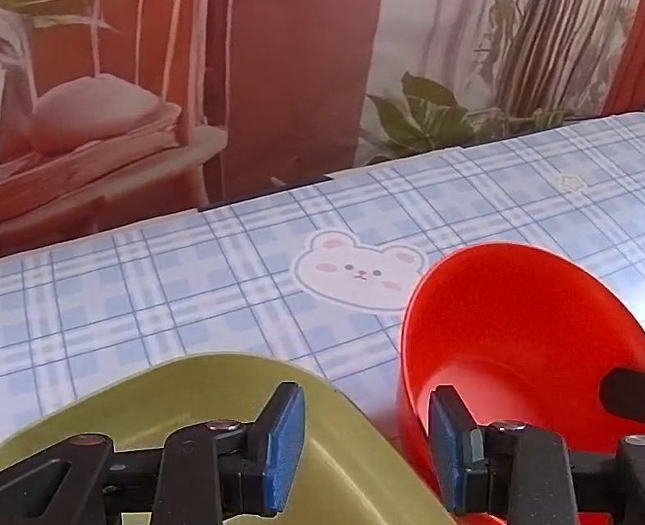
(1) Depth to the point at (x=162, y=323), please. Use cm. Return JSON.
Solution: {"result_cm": 25.8}
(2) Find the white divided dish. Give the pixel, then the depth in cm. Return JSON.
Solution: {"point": null, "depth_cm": null}
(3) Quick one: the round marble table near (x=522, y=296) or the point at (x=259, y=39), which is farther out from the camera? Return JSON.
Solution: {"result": null}
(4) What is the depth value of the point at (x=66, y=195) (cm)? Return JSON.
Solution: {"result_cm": 37.7}
